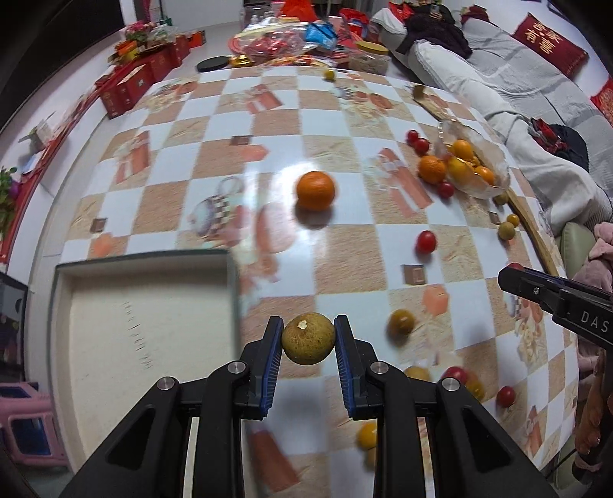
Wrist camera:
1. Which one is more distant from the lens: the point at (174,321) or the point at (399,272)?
The point at (399,272).
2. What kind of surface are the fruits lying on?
They are on a table with a checkered, patterned covering.
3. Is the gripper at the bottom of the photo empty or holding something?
Holding something
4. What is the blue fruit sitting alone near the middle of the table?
It's orange, not blue; it looks like a small citrus fruit.
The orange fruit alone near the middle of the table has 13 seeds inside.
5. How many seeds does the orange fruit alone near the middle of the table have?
It has 13 seeds inside.
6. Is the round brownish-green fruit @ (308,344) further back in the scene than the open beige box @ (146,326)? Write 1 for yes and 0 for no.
0
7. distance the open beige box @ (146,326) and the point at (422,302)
Roughly 24.3 cm.
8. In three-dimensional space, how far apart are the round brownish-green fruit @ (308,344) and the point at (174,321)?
Roughly 13.0 cm.
